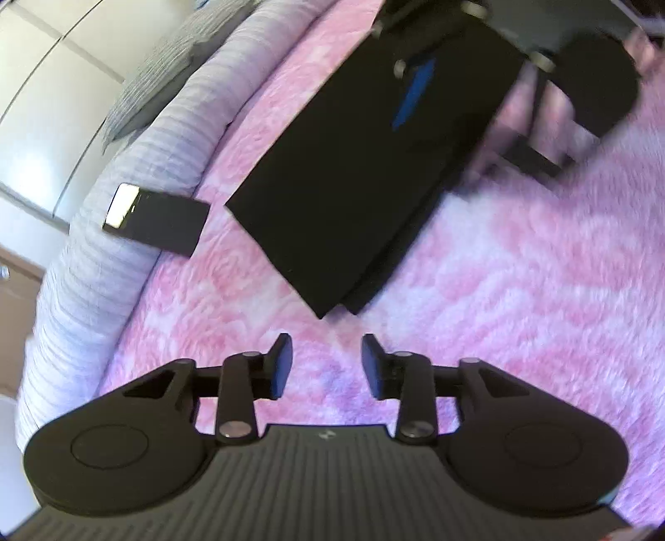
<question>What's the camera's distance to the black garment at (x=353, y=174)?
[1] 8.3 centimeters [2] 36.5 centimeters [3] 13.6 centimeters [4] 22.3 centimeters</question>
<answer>[4] 22.3 centimeters</answer>
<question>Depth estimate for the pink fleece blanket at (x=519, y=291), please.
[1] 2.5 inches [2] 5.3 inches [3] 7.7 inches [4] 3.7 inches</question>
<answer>[2] 5.3 inches</answer>
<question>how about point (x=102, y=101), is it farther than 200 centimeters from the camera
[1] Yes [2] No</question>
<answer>[2] No</answer>
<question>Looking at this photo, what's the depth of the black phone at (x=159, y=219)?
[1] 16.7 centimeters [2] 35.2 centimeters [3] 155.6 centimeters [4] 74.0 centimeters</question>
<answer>[2] 35.2 centimeters</answer>
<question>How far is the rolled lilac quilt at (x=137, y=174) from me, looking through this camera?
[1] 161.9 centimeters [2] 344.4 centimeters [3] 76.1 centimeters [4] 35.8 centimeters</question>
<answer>[4] 35.8 centimeters</answer>
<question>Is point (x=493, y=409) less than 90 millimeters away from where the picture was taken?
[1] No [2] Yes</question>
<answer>[2] Yes</answer>
